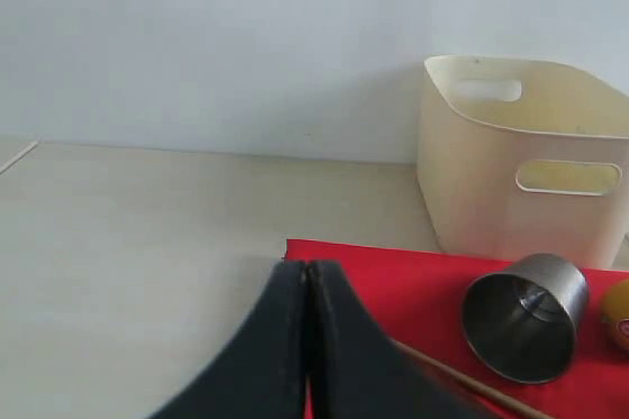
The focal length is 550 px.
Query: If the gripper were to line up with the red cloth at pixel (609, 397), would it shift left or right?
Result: Right
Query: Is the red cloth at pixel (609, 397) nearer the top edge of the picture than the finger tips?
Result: No
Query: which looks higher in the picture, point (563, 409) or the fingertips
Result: The fingertips
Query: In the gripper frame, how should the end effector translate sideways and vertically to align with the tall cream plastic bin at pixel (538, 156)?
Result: 17.9 centimetres to the right, 8.1 centimetres down
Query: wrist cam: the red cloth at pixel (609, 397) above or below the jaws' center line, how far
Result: 19.7 centimetres down
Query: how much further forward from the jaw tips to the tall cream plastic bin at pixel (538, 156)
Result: 30.0 centimetres
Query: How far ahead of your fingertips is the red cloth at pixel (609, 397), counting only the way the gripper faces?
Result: 17.7 centimetres
